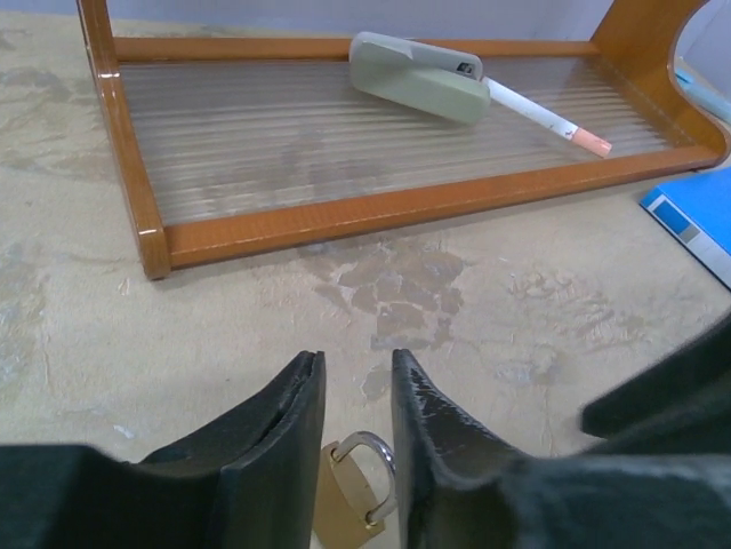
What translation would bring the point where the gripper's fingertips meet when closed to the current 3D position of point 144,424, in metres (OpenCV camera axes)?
(-0.091, 0.037, 0.061)

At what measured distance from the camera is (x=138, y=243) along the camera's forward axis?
222 millimetres

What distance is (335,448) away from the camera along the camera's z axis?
213 mm

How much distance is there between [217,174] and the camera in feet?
0.999

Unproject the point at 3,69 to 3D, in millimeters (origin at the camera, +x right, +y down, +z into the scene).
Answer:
(-229, -130, 317)

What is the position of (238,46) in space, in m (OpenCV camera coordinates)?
(-0.093, -0.167, 0.364)

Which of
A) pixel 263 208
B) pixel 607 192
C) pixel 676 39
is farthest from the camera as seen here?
pixel 676 39

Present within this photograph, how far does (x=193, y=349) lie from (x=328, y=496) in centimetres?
9.3

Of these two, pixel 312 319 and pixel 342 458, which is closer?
pixel 342 458

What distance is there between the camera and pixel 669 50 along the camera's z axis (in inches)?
17.91

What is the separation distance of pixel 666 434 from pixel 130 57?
36.0cm

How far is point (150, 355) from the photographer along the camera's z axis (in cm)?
22.8

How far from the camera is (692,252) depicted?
371 mm

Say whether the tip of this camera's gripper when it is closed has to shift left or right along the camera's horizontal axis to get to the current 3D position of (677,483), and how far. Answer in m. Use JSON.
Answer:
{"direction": "right", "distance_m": 0.023}

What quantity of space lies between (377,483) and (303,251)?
13.3 centimetres

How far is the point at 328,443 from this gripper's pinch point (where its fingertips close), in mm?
90

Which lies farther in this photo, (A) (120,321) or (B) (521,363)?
(B) (521,363)

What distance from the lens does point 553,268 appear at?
0.326 m

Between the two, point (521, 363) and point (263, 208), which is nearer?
point (521, 363)

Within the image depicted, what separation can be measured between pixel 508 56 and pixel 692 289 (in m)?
0.269

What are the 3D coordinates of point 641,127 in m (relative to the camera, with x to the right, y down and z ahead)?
(0.271, -0.144, 0.471)

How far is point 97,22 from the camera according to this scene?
0.243 m

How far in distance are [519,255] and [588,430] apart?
0.437 ft

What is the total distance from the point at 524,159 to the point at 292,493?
347 mm

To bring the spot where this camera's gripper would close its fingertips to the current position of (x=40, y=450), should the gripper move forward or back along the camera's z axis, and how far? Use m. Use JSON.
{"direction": "back", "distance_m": 0.113}

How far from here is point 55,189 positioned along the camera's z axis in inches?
10.68

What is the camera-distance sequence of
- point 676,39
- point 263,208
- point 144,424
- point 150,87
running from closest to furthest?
point 144,424 → point 263,208 → point 150,87 → point 676,39
